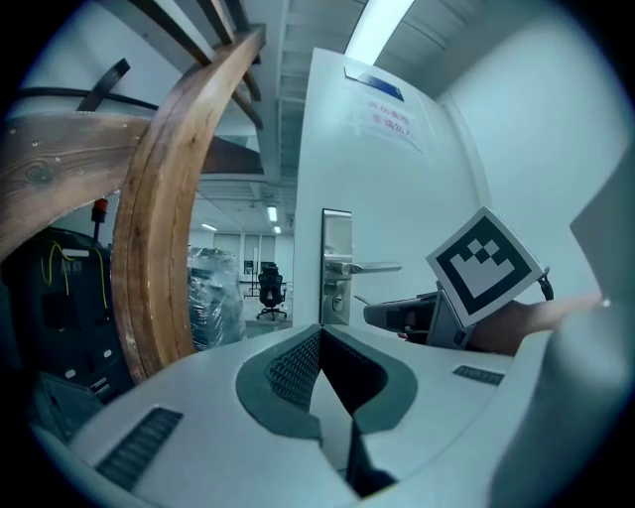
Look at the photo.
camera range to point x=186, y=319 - 0.31 m.
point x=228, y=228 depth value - 3.29 m.
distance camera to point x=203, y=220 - 3.08 m.
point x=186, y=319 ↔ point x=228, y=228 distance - 3.58 m.
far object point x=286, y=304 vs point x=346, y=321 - Point x=286, y=304.
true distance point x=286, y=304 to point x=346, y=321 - 3.33 m.
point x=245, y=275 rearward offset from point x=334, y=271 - 3.09 m.
